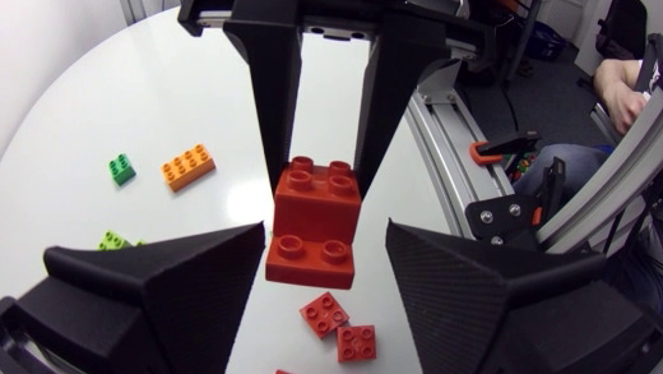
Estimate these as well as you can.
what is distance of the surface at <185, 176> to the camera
about 31.2 cm
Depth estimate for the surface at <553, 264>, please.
about 5.6 cm
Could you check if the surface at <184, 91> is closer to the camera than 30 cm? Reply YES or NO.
NO
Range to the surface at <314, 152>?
about 35.6 cm
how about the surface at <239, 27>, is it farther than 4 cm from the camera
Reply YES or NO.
YES
